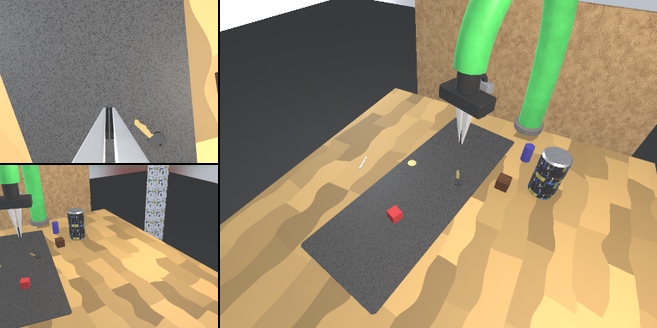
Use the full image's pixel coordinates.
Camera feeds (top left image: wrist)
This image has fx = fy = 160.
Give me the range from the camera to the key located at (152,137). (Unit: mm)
Depth: 206 millimeters.
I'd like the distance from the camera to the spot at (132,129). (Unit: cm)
Roughly 20.7 centimeters from the viewpoint.
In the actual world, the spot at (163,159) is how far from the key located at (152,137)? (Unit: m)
Close to 0.041 meters.
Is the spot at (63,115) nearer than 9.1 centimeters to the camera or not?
No
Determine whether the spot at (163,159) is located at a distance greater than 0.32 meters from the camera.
No
